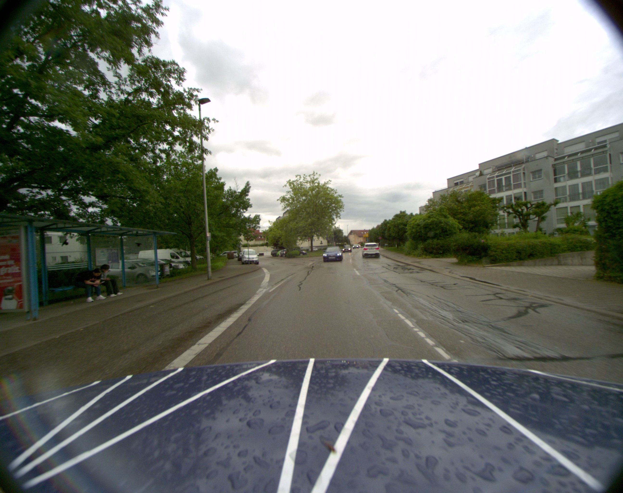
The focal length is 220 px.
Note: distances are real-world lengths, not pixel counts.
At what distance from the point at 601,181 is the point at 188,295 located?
4537cm

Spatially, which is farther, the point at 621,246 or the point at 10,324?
the point at 621,246

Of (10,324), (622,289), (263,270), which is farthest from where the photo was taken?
(263,270)

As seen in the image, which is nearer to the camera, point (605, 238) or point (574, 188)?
point (605, 238)

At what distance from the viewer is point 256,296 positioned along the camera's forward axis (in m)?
7.68

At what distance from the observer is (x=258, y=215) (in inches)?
758

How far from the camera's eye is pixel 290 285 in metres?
9.62

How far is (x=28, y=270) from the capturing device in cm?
513

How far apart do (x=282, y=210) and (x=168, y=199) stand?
1498 inches

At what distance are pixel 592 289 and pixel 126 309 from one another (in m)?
13.1

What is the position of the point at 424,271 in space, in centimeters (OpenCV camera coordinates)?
(619, 124, 1212)

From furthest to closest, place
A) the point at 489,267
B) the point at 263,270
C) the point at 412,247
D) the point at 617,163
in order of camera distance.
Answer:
the point at 617,163, the point at 412,247, the point at 263,270, the point at 489,267

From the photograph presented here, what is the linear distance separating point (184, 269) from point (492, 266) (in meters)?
19.5

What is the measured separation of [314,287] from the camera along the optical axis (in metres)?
8.93

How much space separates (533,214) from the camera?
24.8 m

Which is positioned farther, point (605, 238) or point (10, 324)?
point (605, 238)

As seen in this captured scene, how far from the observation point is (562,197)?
28646 mm

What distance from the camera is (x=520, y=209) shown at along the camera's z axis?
26.9 m

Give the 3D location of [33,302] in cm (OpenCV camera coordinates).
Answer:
(-654, 126, 513)

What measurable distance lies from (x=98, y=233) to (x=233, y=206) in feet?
27.0

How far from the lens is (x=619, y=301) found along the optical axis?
5.07 metres

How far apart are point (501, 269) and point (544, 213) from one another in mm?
21770

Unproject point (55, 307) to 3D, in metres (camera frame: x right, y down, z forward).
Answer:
(-8.06, 1.83, 6.86)
